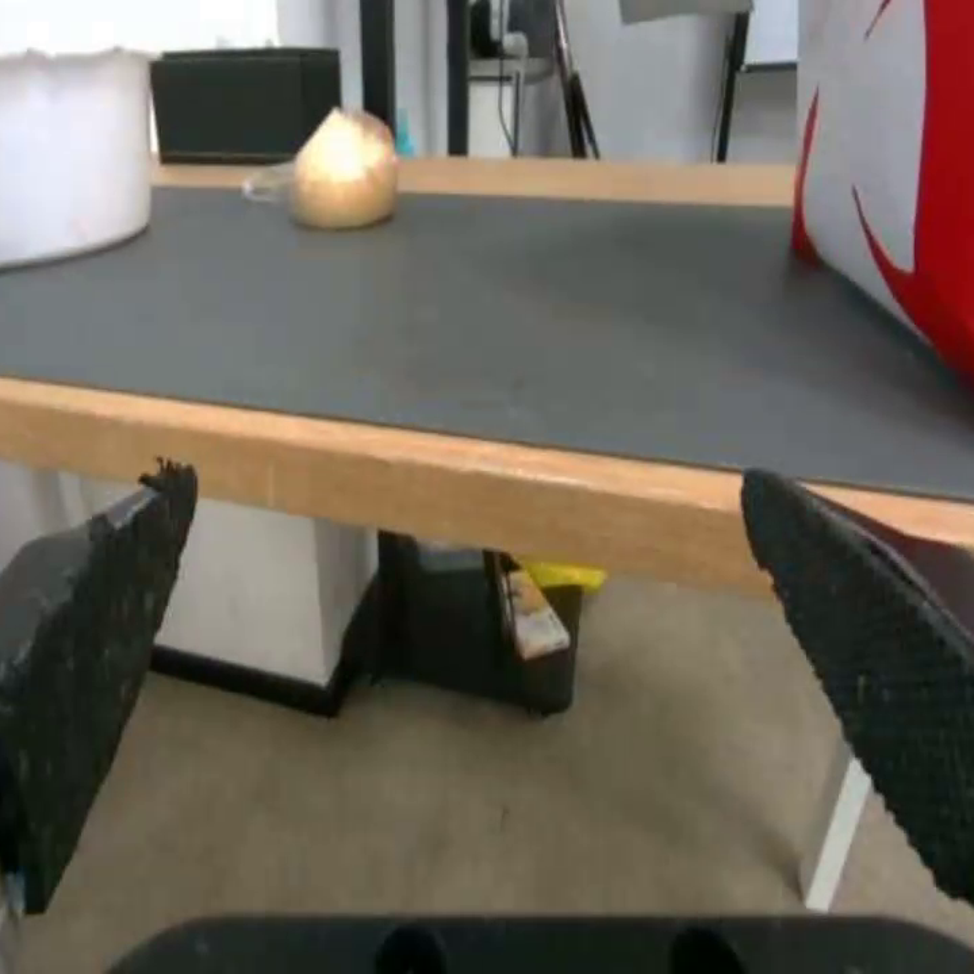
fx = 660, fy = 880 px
What is the depth value of the beige bun at pixel x=346, y=167? 468 millimetres
Hey, how wide's the beige bun at pixel x=346, y=167? 76 millimetres
